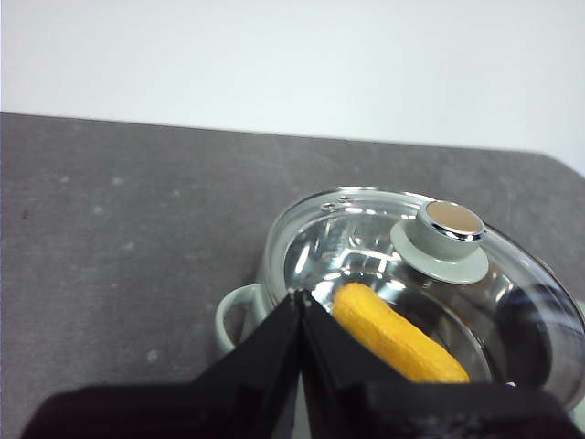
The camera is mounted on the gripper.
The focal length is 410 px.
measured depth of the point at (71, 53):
65 centimeters.
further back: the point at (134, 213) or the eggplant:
Not in frame.
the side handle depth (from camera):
42 centimeters.
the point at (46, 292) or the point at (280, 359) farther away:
The point at (46, 292).
